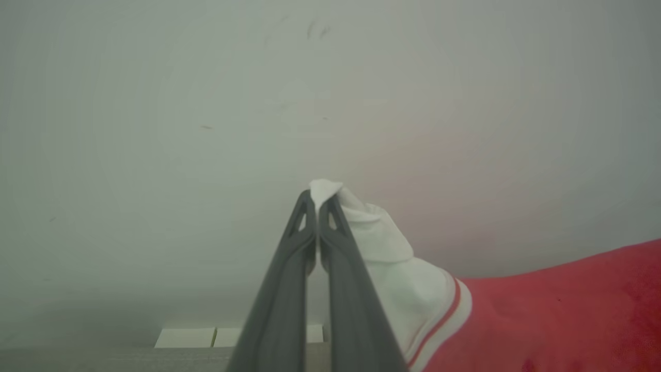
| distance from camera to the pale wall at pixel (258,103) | 10 inches |
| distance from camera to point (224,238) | 13 inches |
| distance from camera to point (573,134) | 11 inches |
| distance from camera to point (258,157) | 11 inches |
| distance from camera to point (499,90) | 10 inches |
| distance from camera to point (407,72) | 9 inches |
